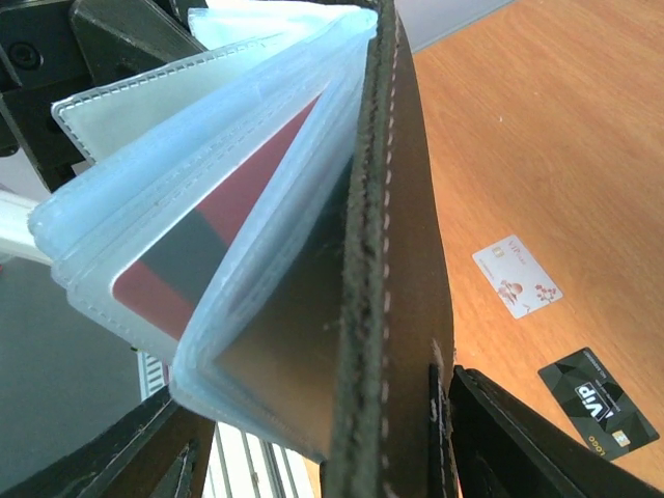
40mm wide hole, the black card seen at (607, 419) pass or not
No
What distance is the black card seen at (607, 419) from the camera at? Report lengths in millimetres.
349mm
